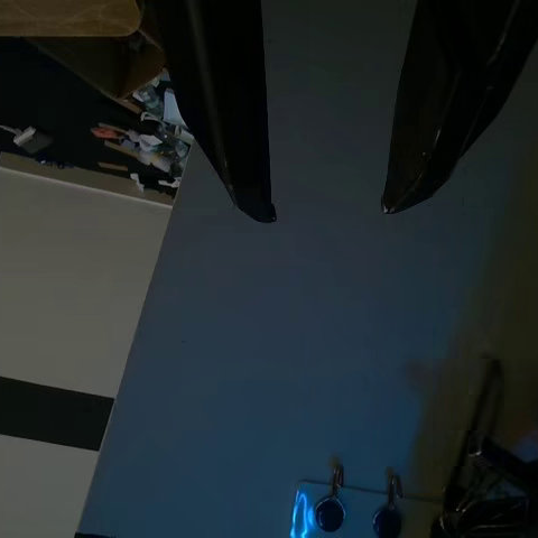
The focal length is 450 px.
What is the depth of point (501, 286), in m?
0.42
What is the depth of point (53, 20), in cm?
30.2
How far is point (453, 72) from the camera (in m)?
0.07
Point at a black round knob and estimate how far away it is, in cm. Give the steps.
Pixel: (387, 520)
Edges: (373, 522), (401, 522)
Span in the image = 401 - 373 = 28 px
Actual span ≈ 2.3 cm
Depth = focal length × actual span / span in the image = 450 × 2.3 / 28 = 37.0 cm
